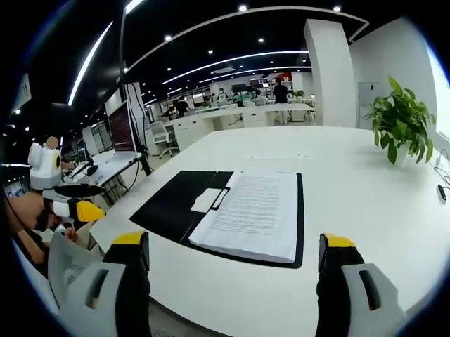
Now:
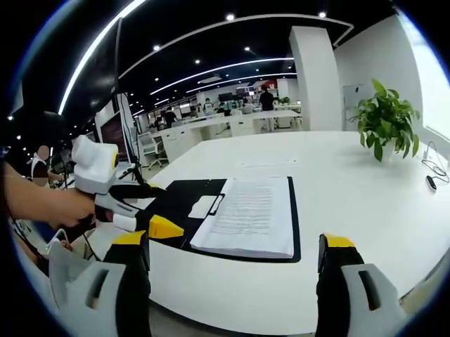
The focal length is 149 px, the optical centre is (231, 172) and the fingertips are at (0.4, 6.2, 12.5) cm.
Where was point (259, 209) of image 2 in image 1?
[263, 207]
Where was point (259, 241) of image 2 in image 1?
[260, 242]
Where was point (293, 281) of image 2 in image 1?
[293, 287]
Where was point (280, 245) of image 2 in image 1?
[281, 249]
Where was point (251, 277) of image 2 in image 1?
[248, 280]
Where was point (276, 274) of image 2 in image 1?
[275, 279]
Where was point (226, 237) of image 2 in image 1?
[227, 235]
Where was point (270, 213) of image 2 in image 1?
[275, 212]
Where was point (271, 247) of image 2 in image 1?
[272, 250]
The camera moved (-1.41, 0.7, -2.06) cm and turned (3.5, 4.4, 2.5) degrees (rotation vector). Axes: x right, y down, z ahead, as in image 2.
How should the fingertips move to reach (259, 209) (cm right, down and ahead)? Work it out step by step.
Match in image 1: (263, 207)
Lens distortion: small
Without the rotation = (263, 207) rotated by (-3.5, -4.4, -2.5) degrees = (253, 215)
Parallax in x = 253 - 259 = -6 px, too small to triangulate
Depth ≈ 35.8 cm
Right of the camera ≈ 7.0 cm
Down from the camera ≈ 9.2 cm
From the fingertips = (right, down, depth) - fingertips = (7.0, 9.2, 35.8) - (0.4, 6.2, 12.5) = (6.6, 3.0, 23.3) cm
Between the fingers? no
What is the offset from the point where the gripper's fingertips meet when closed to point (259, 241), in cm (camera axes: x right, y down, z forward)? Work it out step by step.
Match in image 1: (260, 242)
Lens distortion: small
Without the rotation = (260, 242) rotated by (-3.5, -4.4, -2.5) degrees = (252, 251)
Parallax in y = 251 - 241 = 10 px
Pixels from centre = 251 - 172 = 79 px
Depth = (focal length · move down - pixels from centre · move ahead) / parallax = (149 · 0.7 - 79 · (-2.06)) / 10 = (104.3 - (-162.74)) / 10 = 267.04 / 10 = 26.7 cm
Right of the camera ≈ 5.7 cm
Down from the camera ≈ 13.7 cm
From the fingertips = (right, down, depth) - fingertips = (5.7, 13.7, 26.7) - (0.4, 6.2, 12.5) = (5.3, 7.5, 14.2) cm
Between the fingers? no
